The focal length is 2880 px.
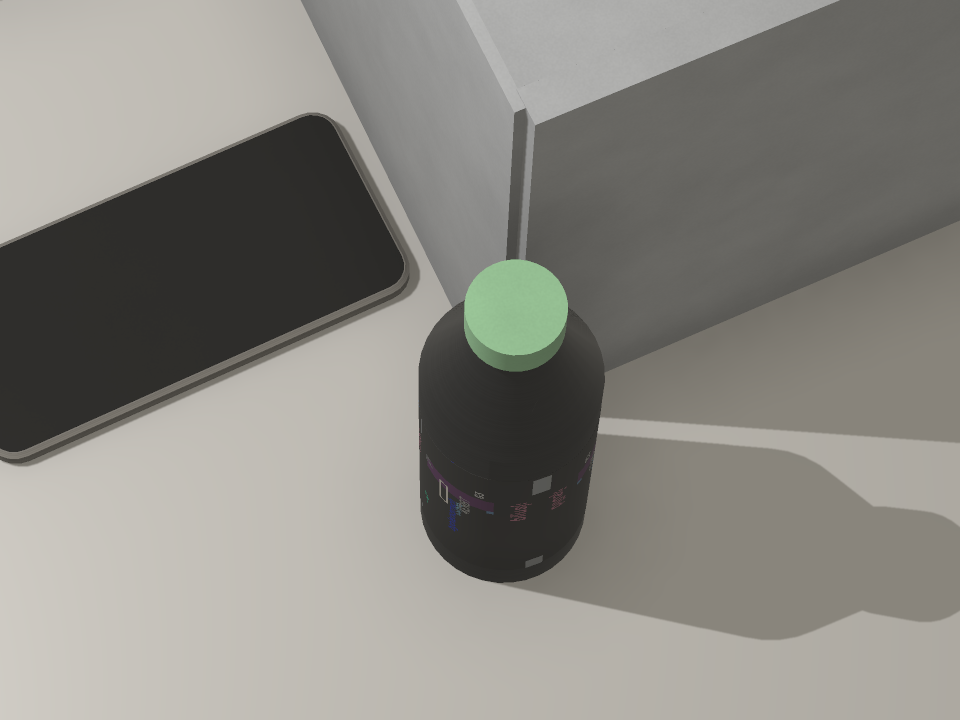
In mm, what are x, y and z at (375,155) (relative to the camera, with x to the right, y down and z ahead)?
(-38, -74, 1047)

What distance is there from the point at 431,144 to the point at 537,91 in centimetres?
13.8

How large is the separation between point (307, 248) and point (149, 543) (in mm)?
120

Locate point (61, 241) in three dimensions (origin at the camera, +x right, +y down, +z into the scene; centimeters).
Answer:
(-14.9, -4.2, 102.4)

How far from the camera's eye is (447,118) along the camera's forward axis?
35.24 inches

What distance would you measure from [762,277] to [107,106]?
0.814ft

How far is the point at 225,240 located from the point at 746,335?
188 millimetres

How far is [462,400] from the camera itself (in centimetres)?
86.2

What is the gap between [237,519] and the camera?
3.266 ft

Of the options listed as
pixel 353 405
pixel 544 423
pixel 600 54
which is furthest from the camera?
pixel 353 405

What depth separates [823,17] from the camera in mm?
821

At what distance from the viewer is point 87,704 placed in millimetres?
971

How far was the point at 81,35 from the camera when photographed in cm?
106.3

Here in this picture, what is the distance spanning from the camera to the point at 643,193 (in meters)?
0.881

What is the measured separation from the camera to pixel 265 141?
3.409 ft

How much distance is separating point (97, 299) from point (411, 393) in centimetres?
11.6

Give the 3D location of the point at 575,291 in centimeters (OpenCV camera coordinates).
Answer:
(3.1, -2.2, 93.1)

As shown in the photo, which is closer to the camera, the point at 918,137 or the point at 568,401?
the point at 568,401

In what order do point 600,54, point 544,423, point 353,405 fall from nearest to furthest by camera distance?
point 600,54 → point 544,423 → point 353,405

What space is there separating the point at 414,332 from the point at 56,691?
178 mm

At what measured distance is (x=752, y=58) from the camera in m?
0.825

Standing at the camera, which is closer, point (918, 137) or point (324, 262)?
point (918, 137)
